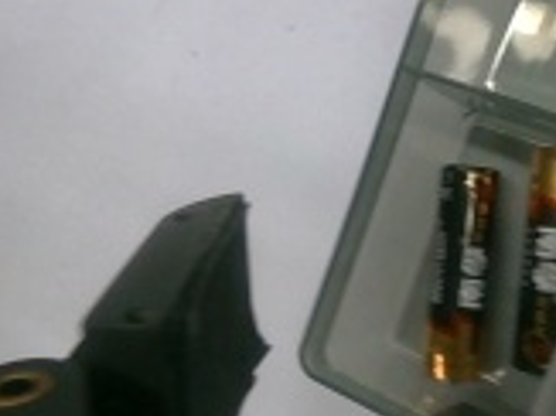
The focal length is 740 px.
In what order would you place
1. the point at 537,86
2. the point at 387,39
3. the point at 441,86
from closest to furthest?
the point at 441,86, the point at 537,86, the point at 387,39

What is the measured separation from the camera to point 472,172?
158 mm

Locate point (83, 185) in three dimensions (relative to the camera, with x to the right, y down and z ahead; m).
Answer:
(-0.060, -0.006, 0.248)

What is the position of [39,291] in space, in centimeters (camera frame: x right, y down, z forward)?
(-7.7, 2.8, 25.5)

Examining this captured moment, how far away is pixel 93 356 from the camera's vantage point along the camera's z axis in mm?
78

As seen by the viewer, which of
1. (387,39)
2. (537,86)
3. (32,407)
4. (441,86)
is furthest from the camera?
(387,39)

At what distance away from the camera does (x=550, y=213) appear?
5.88 inches

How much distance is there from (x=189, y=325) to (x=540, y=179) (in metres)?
0.099

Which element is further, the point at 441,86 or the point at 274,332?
the point at 274,332

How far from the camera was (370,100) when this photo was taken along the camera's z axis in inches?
7.57

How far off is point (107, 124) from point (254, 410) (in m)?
0.101

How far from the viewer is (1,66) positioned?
0.894 feet

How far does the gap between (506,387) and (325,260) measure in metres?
0.058

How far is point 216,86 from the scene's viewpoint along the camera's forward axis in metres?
0.221

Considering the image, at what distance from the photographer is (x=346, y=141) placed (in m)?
0.195

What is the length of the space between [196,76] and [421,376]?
0.358ft

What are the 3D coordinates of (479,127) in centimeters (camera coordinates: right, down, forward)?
(4.8, -1.9, 17.3)

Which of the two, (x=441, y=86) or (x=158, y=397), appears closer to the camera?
(x=158, y=397)

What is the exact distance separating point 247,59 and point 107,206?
0.216ft

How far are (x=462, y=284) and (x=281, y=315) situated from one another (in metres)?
0.060

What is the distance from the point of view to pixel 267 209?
208 millimetres

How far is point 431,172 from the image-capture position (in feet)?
0.594
